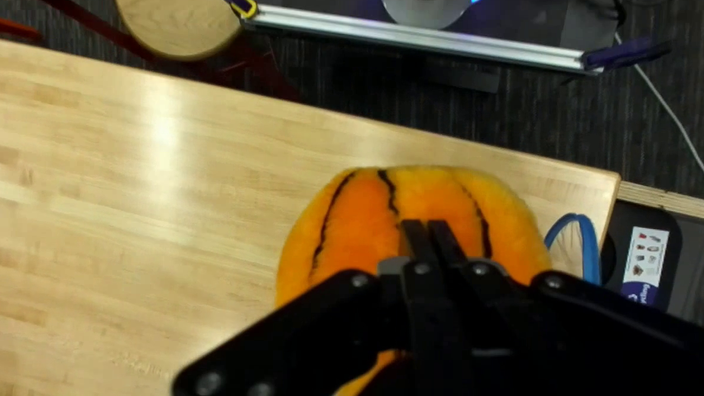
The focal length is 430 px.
does the point at [333, 393] sit further than 0.17 meters away from the lens
1. No
2. Yes
1.
I'd like the distance from the camera to the point at [661, 172].
1. 0.72 meters
2. 1.49 meters
2.
What's the camera's distance to the point at [117, 256]?
1. 0.37 meters
2. 2.03 meters
3. 1.15 meters
4. 0.65 meters
4.
From this vantage point, how far off is the point at [368, 206]?
1. 0.18 meters
2. 0.11 meters
1.
Quick one: depth of the point at [314, 52]?
1. 1.59 meters
2. 2.42 meters
1.
which of the point at [525, 55] and the point at [548, 155] does the camera see from farther away
1. the point at [525, 55]
2. the point at [548, 155]
2.
What is the true 3D distance from the point at [333, 393] to the point at [368, 206]?
1. 0.08 meters
2. 0.17 meters
3. 0.34 meters
4. 0.69 meters
1.
